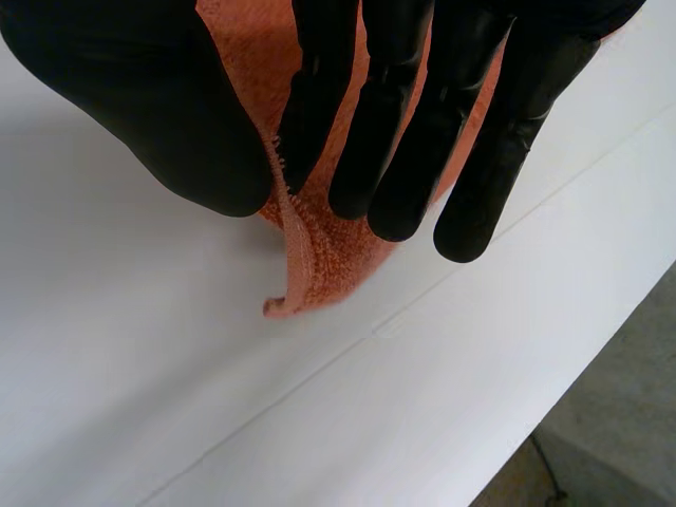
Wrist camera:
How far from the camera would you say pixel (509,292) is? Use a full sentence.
Pixel (509,292) is at a depth of 26.7 centimeters.
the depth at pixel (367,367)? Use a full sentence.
Relative to the camera, pixel (367,367) sits at a depth of 22.2 centimeters.
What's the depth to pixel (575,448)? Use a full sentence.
The distance from the camera to pixel (575,448) comes out to 113.7 centimeters.
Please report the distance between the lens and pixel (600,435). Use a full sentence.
In camera coordinates, pixel (600,435) has a depth of 104.3 centimeters.
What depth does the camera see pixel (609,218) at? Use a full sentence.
Pixel (609,218) has a depth from the camera of 32.1 centimeters.
